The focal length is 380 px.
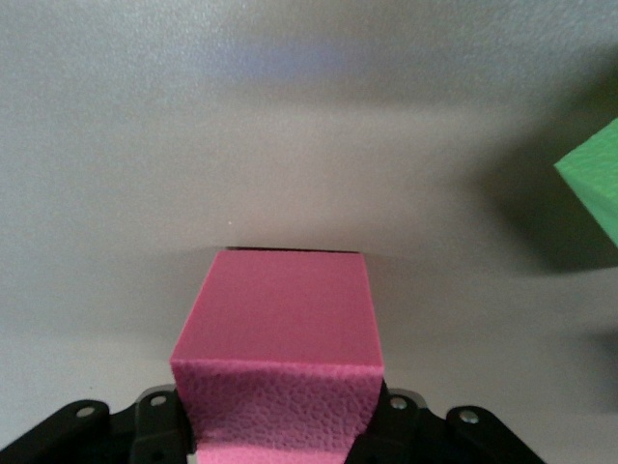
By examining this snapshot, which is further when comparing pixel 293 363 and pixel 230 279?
pixel 230 279

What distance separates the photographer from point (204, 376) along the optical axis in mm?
110

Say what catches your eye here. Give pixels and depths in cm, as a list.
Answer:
- green block (595, 188): 11.5 cm
- red block (280, 319): 12.1 cm

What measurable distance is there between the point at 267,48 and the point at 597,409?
0.765 ft

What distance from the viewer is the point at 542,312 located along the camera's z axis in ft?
0.543

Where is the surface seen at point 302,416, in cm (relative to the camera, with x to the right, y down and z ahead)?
(-0.3, 5.5, 11.5)

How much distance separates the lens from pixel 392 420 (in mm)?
105

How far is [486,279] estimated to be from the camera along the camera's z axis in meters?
0.159

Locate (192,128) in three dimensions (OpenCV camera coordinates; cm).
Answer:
(-4.3, -3.9, 13.5)

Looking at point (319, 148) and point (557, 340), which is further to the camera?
point (557, 340)

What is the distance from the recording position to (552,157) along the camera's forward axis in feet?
0.435

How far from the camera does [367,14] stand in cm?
11.5

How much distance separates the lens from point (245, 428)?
0.119 metres

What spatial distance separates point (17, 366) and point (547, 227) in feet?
0.891

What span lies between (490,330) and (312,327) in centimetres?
9.9

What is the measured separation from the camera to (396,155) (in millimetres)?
136

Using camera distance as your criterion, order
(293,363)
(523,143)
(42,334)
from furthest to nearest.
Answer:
(42,334) → (523,143) → (293,363)

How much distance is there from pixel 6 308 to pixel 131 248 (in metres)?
0.082
